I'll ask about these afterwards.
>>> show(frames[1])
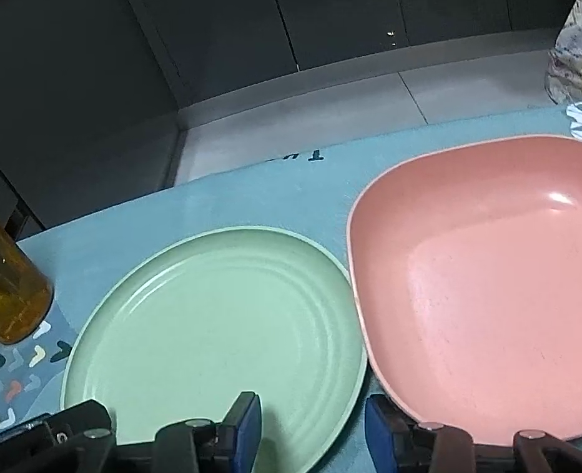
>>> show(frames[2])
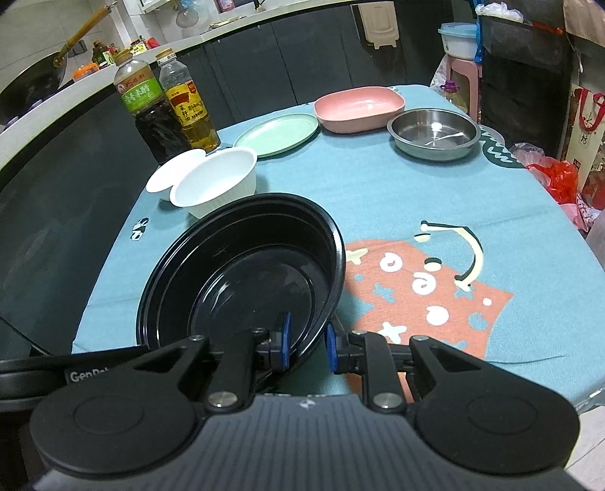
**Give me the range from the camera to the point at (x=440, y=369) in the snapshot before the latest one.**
Somewhere near 16.3 centimeters.

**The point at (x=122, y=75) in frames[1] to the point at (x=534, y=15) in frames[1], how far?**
My estimate is 120.2 centimeters.

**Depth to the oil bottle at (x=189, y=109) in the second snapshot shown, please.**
41.9 centimeters.

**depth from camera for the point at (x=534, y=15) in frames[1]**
It's about 118.7 centimeters away.

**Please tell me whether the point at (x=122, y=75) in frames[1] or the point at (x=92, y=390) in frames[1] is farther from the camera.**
The point at (x=122, y=75) in frames[1].

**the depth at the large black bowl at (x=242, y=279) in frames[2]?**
I'd estimate 21.5 centimeters.

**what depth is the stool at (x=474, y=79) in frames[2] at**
That's 82.7 centimeters.

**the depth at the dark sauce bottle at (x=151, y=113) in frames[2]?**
It's 41.7 centimeters away.

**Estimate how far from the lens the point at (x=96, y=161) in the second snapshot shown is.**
47.0 centimeters from the camera.

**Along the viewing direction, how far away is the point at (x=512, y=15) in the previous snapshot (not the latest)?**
I'd estimate 119.9 centimeters.

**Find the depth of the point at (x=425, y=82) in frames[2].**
138.2 centimeters from the camera.

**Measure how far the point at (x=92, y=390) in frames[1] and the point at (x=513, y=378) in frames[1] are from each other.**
About 18.5 centimeters apart.

